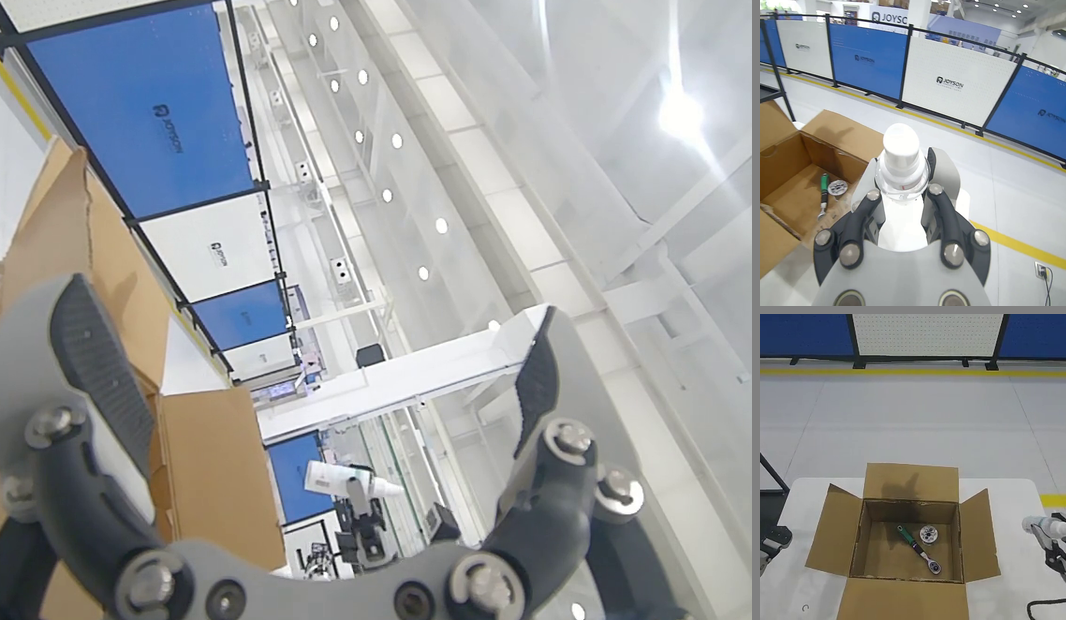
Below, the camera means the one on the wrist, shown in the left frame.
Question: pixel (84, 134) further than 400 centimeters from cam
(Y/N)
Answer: N

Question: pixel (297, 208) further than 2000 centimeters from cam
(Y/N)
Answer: N

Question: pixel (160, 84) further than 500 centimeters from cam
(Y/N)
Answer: N

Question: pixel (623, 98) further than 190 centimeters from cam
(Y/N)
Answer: Y

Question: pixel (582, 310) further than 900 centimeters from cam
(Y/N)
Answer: N

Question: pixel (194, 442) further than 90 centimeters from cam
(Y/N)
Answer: N

